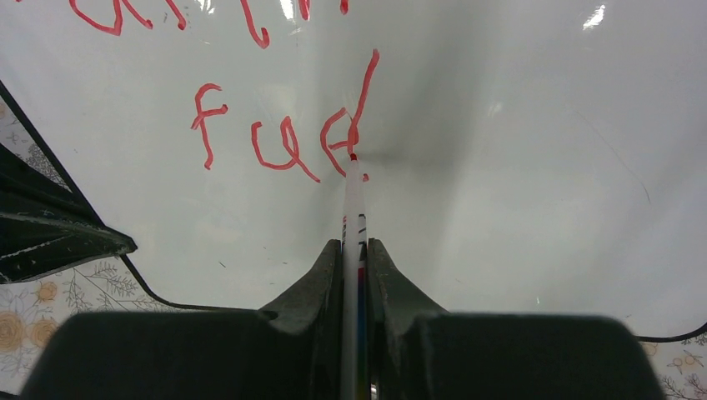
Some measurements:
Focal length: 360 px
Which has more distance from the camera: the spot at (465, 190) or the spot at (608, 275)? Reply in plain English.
Between the spot at (608, 275) and the spot at (465, 190), the more distant from the lens is the spot at (608, 275).
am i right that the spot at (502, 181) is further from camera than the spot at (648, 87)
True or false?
True.
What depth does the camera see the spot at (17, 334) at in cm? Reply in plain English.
The distance from the camera to the spot at (17, 334) is 34 cm.
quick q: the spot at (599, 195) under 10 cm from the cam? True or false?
False.
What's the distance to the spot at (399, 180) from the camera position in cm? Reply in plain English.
The spot at (399, 180) sits 19 cm from the camera.
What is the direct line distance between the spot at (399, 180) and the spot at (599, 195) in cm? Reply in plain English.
The distance separating the spot at (399, 180) and the spot at (599, 195) is roughly 10 cm.
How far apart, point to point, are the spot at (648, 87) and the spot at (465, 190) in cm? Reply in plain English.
In the real scene, the spot at (648, 87) and the spot at (465, 190) are separated by 9 cm, point to point.
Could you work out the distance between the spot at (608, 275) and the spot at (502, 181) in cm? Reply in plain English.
The estimated distance from the spot at (502, 181) to the spot at (608, 275) is 11 cm.
